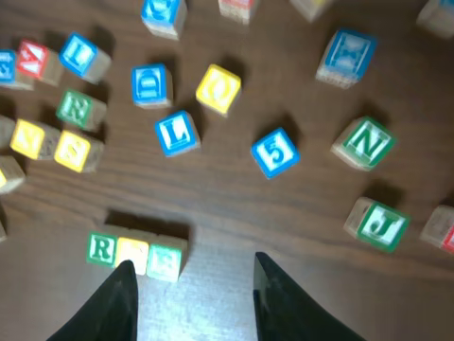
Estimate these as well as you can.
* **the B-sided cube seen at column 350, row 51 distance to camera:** 9 inches
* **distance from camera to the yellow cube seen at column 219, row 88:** 10 inches
